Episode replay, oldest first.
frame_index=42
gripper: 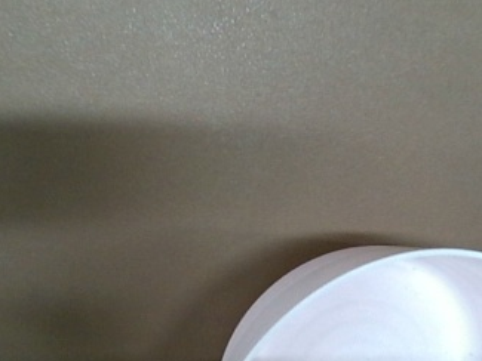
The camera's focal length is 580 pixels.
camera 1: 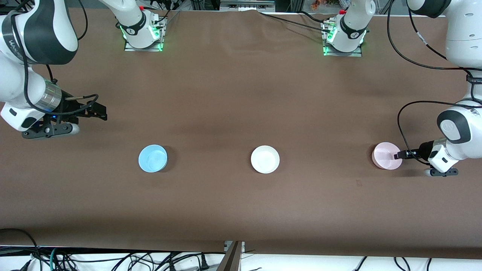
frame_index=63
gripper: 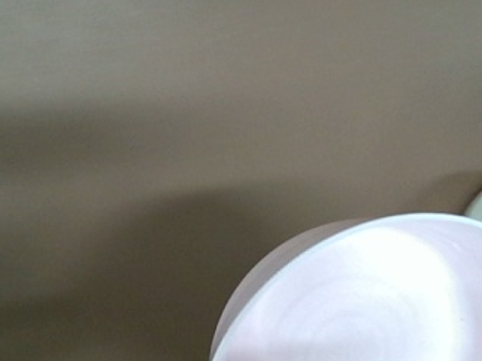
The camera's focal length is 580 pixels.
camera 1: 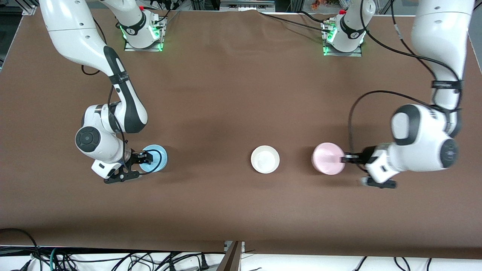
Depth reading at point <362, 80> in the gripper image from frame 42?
7.2 inches

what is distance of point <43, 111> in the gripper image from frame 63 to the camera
10.7 inches

